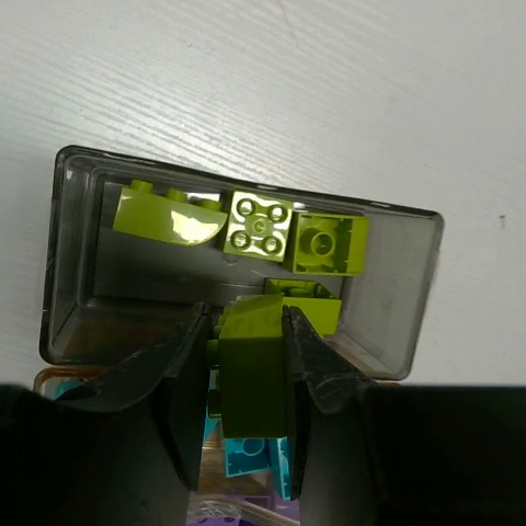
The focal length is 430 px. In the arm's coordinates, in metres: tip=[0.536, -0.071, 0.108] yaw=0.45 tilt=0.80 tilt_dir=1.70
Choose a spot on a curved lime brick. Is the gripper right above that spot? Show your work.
Curved lime brick: at (168, 216)
Spot straight below the gripper: (248, 315)
Error right in the image ≈ -0.022 m
Error up in the image ≈ 0.033 m
Image right, in the arm's axes = (cos(yaw), sin(yaw)) = (cos(0.45), sin(0.45)) = (0.900, 0.435)
Image up, in the arm's axes = (-sin(yaw), cos(yaw)) = (-0.435, 0.900)
Move = error right × image right + error up × image up = -0.022 × (0.900, 0.435) + 0.033 × (-0.435, 0.900) = (-0.034, 0.020) m
Goal = tip + move = (0.536, -0.071) + (-0.034, 0.020) = (0.502, -0.051) m
Distance to move = √((-0.034)² + 0.020²) = 0.039 m
Lined up (within 0.02 m)? 0.039 ≥ 0.02, so no
